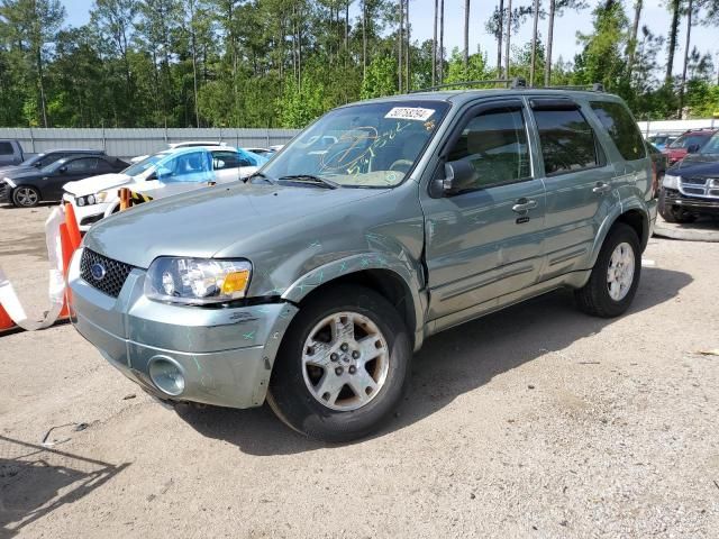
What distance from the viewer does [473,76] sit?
33.0 meters

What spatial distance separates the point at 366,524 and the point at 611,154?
374 cm

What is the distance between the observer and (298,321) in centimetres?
298

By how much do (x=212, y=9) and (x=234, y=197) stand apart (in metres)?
66.6

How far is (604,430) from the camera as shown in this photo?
3344mm

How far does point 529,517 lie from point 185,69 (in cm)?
7248

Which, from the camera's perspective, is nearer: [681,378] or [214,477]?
[214,477]

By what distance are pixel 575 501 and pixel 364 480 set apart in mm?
978

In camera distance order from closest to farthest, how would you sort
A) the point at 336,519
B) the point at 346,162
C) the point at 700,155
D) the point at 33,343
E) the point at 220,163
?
the point at 336,519, the point at 346,162, the point at 33,343, the point at 700,155, the point at 220,163

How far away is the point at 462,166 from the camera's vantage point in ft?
11.5

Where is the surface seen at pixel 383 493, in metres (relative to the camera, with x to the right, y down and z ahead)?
(0.11, 1.05, 2.82)

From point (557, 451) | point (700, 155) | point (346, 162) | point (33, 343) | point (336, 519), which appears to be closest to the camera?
point (336, 519)

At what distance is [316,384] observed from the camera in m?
3.20

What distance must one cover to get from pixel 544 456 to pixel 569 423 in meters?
0.42

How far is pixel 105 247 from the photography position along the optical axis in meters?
3.23

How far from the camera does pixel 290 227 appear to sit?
300 cm

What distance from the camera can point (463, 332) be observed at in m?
4.99

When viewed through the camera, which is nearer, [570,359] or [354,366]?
[354,366]

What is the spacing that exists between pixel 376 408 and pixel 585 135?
292cm

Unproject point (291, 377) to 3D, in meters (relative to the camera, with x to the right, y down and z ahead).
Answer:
(-0.34, 0.54, 3.01)

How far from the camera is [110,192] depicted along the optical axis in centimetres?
1032

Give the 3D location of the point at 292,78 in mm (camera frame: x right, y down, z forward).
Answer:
(-6220, -17824, 55969)
